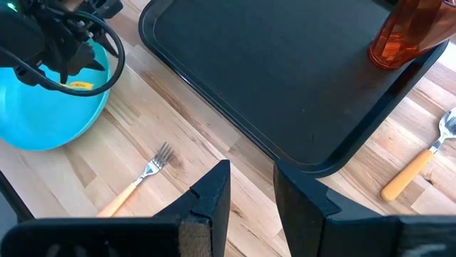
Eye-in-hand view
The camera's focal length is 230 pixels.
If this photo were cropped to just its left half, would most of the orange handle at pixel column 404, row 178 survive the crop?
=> No
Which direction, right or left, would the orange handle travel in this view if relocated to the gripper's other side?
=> Left
